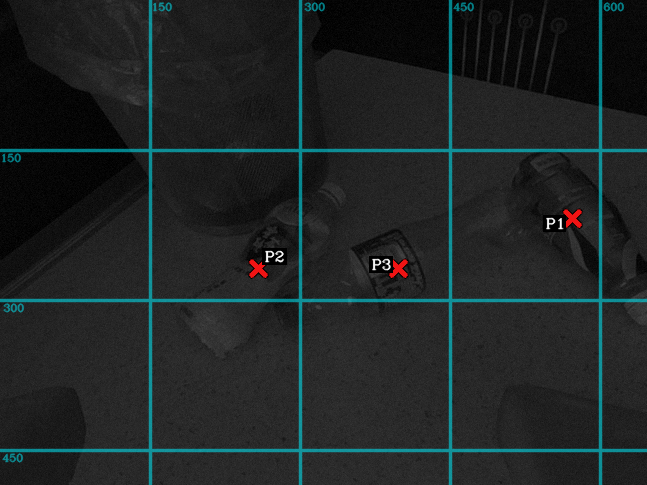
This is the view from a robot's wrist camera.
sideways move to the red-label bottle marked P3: 94 millimeters right
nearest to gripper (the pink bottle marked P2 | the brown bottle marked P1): the pink bottle
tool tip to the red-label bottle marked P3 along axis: 263 millimeters
